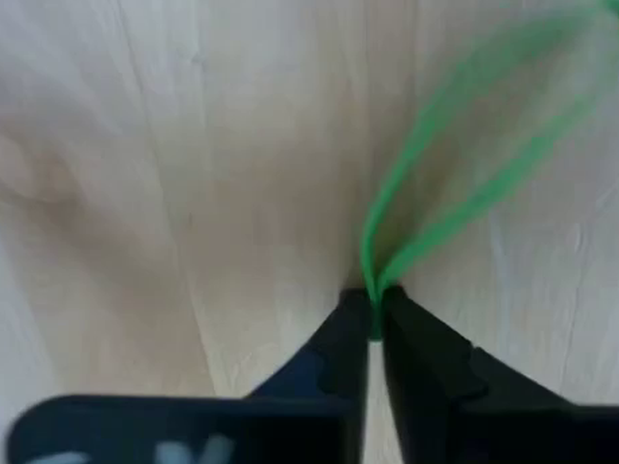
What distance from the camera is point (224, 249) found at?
3.90 inches

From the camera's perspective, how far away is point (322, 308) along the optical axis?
0.339 ft

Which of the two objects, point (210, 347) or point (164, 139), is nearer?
point (164, 139)

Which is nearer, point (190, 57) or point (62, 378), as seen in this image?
point (190, 57)

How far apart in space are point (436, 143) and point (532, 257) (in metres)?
0.034

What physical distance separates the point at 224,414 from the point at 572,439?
28 mm

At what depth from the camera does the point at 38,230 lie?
0.333 ft

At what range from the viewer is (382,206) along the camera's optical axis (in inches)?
3.52

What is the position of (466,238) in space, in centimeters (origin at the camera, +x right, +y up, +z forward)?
(3.4, -0.1, 9.3)

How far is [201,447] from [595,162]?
8.7 cm

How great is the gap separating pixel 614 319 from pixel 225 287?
0.296 feet

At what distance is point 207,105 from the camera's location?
0.086 metres

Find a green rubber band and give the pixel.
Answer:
(477,135)

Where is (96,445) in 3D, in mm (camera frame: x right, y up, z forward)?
(-18, -18, 37)

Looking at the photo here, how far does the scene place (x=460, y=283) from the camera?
0.097 metres

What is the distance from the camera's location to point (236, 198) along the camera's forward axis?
94mm

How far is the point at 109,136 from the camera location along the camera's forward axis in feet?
0.297
